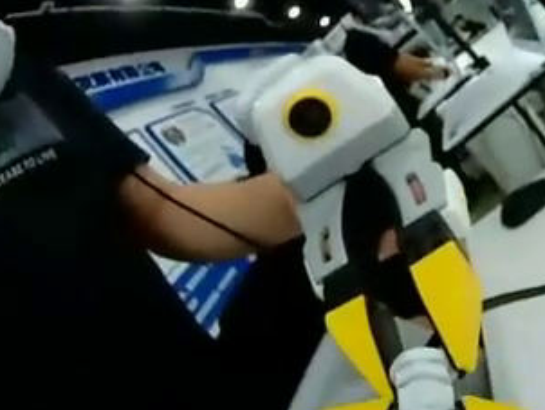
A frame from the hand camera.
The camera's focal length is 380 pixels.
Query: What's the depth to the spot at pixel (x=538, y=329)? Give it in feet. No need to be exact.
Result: 1 ft.
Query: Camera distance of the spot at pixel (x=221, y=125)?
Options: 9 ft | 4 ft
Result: 9 ft
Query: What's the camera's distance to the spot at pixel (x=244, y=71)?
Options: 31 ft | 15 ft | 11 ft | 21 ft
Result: 11 ft
